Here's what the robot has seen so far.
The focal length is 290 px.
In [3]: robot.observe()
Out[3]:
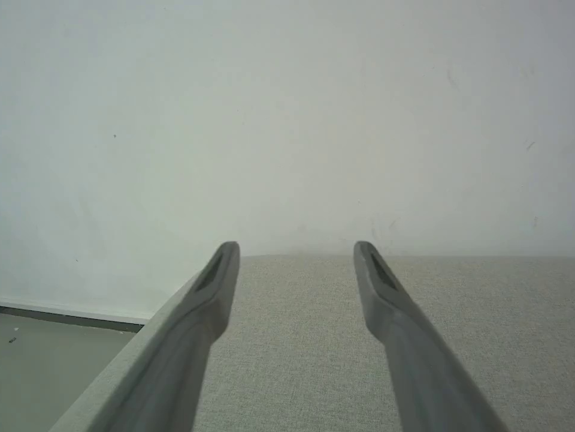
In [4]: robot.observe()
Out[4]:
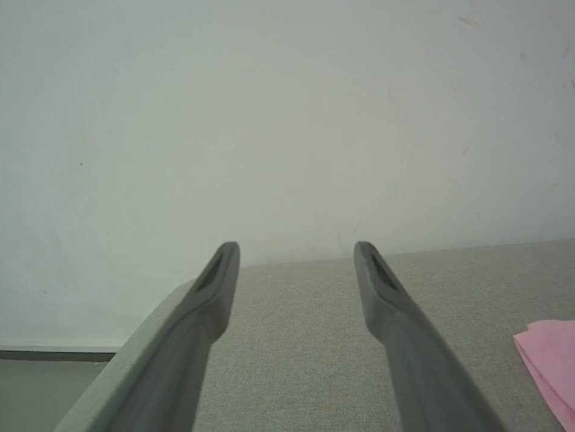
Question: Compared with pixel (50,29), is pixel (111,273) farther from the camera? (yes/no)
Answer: Yes

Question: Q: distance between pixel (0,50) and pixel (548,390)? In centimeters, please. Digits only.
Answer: 96.2

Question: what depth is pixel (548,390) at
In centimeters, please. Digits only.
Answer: 19.2

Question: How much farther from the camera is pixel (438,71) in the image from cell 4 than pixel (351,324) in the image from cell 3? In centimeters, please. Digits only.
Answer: 14.5

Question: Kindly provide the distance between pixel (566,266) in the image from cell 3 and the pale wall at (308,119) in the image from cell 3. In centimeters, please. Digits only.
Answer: 40.2

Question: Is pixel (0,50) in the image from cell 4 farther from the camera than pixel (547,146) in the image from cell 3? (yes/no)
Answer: Yes

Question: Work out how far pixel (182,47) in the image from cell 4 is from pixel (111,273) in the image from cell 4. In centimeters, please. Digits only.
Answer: 56.8

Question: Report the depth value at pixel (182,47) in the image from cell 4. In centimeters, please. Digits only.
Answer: 51.2

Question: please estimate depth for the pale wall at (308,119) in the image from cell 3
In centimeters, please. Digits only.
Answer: 49.8

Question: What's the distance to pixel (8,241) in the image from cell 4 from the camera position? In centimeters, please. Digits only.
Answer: 79.9

